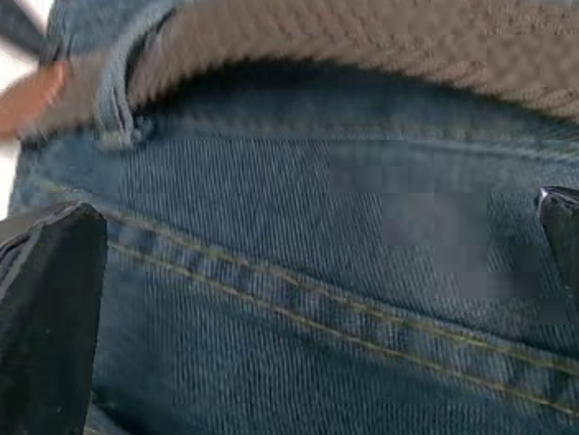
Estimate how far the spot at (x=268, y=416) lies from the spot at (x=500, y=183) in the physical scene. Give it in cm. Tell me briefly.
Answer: Close to 6.3 centimeters.
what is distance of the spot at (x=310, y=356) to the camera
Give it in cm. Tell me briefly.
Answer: Around 12.5 centimeters.
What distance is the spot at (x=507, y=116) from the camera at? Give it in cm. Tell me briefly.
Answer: It's roughly 12.0 centimeters from the lens.
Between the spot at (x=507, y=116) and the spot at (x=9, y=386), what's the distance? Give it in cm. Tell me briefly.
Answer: Roughly 9.5 centimeters in a straight line.
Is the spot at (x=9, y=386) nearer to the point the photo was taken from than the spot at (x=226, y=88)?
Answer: yep
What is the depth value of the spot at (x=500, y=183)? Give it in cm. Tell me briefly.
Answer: It's 11.8 centimeters away.
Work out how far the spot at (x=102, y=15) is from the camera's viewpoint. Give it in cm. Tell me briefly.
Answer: Its depth is about 18.7 centimeters.
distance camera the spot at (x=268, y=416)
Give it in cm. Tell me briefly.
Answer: 12.8 centimeters from the camera.
